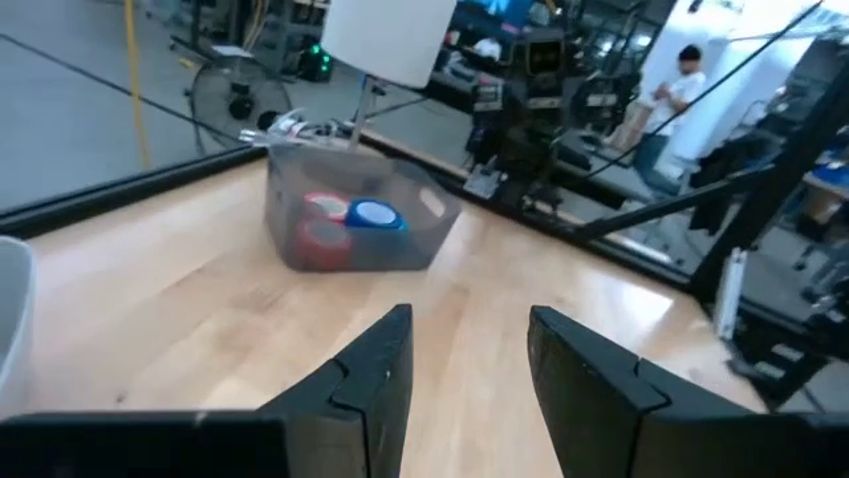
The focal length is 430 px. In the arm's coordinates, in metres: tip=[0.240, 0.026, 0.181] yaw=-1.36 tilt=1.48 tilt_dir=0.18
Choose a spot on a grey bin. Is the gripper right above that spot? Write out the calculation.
Grey bin: at (16, 254)
Going straight down, the gripper lands: below the image
Error right in the image ≈ -0.203 m
Error up in the image ≈ 0.110 m
Image right, in the arm's axes = (cos(yaw), sin(yaw)) = (cos(-1.36), sin(-1.36)) = (0.209, -0.978)
Image up, in the arm's axes = (-sin(yaw), cos(yaw)) = (0.978, 0.209)
Move = error right × image right + error up × image up = -0.203 × (0.209, -0.978) + 0.110 × (0.978, 0.209) = (0.065, 0.222) m
Target = tip + move = (0.240, 0.026) + (0.065, 0.222) = (0.305, 0.248) m
Distance to move = √(0.065² + 0.222²) = 0.231 m
Lined up (within 0.02 m)? 0.231 ≥ 0.02, so no
